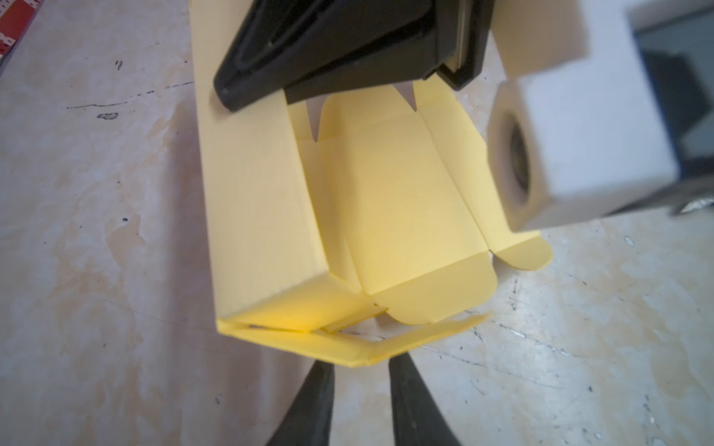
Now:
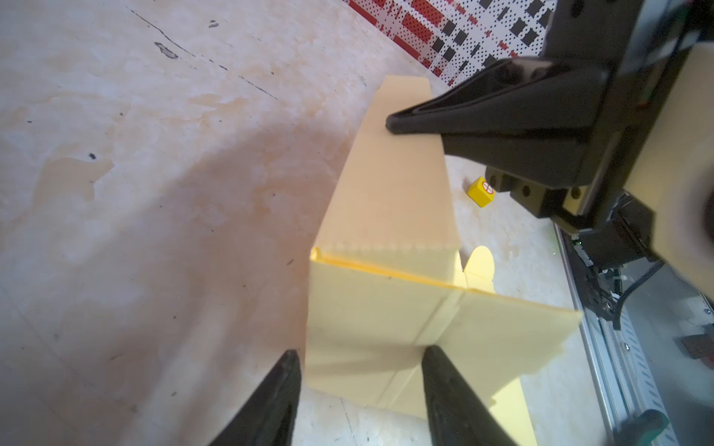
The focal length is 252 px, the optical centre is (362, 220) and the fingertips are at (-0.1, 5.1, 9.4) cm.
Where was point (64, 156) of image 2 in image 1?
[112, 231]
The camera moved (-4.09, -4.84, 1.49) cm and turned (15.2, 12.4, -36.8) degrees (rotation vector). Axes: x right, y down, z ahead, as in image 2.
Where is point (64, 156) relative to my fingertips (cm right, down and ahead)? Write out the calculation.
In image 1: (112, 231)
Lens distortion: small, but non-square pixels can throw off triangulation
Estimated depth ≈ 15.8 cm
Right of the camera ≈ -18.7 cm
Down from the camera ≈ -3.7 cm
Offset = (right, down, depth) - fingertips = (-18.7, -3.7, 15.8) - (-0.1, 5.1, 9.4) = (-18.6, -8.8, 6.4) cm
Between the fingers? no
